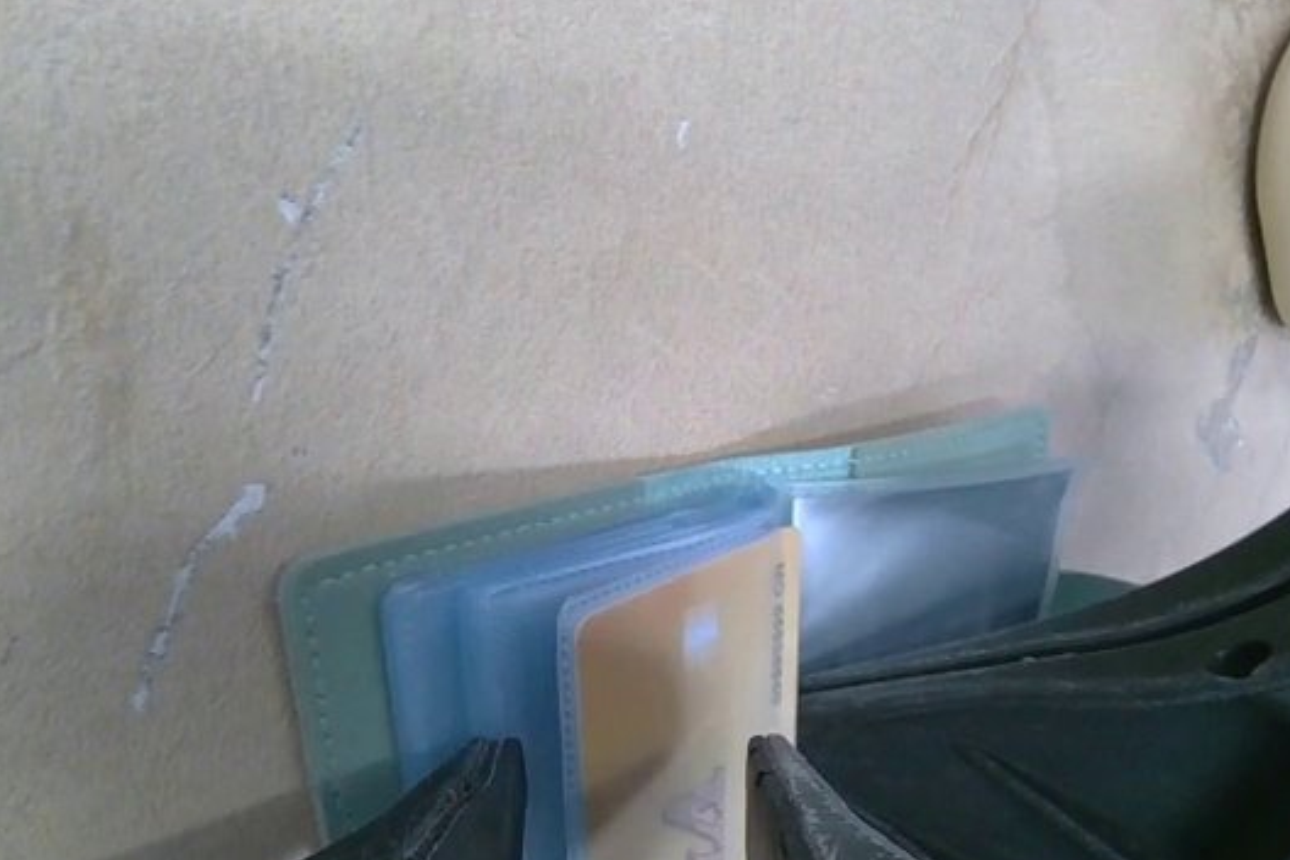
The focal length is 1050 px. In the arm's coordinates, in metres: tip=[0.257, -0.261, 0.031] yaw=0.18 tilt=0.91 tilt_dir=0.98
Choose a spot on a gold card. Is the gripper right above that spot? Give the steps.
Gold card: pixel (690, 648)
Where the gripper would land: (601, 746)
Gap right in the picture ≈ 0.018 m
Gap up in the picture ≈ 0.011 m
Picture right, in the arm's axes = (cos(yaw), sin(yaw)) = (cos(0.18), sin(0.18)) = (0.984, 0.179)
Picture up, in the arm's axes = (-sin(yaw), cos(yaw)) = (-0.179, 0.984)
Move = gap right · picture right + gap up · picture up = 0.018 · (0.984, 0.179) + 0.011 · (-0.179, 0.984) = (0.016, 0.014) m
Goal = tip + move = (0.257, -0.261) + (0.016, 0.014) = (0.273, -0.247) m
Distance to move = √(0.016² + 0.014²) = 0.021 m
Lined up (within 0.02 m)? 0.021 ≥ 0.02, so no
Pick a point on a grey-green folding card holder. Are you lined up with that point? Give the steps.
Grey-green folding card holder: pixel (338, 585)
Where the gripper would land: (601, 746)
Gap right in the picture ≈ -0.032 m
Gap up in the picture ≈ 0.026 m
Picture right, in the arm's axes = (cos(yaw), sin(yaw)) = (cos(0.18), sin(0.18)) = (0.984, 0.179)
Picture up, in the arm's axes = (-sin(yaw), cos(yaw)) = (-0.179, 0.984)
Move = gap right · picture right + gap up · picture up = -0.032 · (0.984, 0.179) + 0.026 · (-0.179, 0.984) = (-0.036, 0.020) m
Goal = tip + move = (0.257, -0.261) + (-0.036, 0.020) = (0.221, -0.241) m
Distance to move = √((-0.036)² + 0.020²) = 0.041 m
Lined up (within 0.02 m)? 0.041 ≥ 0.02, so no
